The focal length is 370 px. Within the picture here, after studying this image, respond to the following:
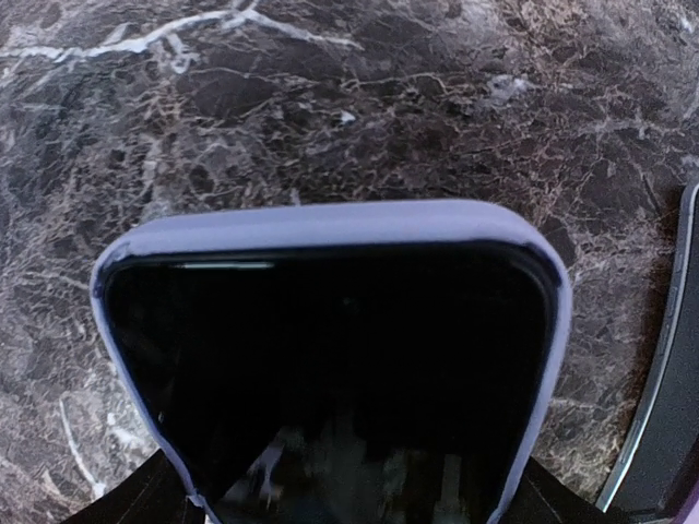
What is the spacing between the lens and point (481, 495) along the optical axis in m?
0.067

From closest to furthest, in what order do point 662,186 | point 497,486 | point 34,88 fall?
point 497,486 < point 662,186 < point 34,88

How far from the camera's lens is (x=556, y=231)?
108mm

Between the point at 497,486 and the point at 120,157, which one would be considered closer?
the point at 497,486

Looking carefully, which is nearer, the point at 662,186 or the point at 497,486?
the point at 497,486

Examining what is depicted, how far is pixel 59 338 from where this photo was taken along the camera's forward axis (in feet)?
0.412

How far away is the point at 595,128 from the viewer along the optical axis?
0.343 feet

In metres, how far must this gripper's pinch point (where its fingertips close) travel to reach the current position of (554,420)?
0.077

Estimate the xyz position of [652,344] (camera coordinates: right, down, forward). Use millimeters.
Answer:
(118, 31, 105)

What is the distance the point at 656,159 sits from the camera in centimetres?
10.2

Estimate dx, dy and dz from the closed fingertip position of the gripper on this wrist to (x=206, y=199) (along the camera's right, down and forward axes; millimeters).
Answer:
(-44, -73, 24)

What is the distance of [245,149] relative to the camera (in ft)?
0.379

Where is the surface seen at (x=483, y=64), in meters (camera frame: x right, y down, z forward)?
(0.048, -0.066, 0.107)

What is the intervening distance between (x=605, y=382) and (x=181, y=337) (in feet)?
0.445

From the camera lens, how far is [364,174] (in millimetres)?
112

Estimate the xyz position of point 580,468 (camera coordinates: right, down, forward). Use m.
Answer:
(0.093, 0.079, 0.109)

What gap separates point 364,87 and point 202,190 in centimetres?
6.3

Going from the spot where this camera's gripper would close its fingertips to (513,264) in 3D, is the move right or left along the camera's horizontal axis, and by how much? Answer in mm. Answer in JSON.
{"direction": "right", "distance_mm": 22}

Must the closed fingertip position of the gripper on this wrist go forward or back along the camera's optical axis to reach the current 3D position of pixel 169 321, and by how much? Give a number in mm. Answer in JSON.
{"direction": "back", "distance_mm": 35}

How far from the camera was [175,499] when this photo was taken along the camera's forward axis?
7.5 cm

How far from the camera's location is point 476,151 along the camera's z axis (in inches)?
4.29

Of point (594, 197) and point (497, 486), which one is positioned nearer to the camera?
point (497, 486)

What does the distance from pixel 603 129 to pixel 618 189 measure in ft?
0.072

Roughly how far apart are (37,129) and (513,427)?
201 millimetres

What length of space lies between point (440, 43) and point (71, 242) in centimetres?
15.6

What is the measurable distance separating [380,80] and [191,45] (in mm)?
72

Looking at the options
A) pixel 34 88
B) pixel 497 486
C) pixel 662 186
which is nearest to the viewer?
pixel 497 486
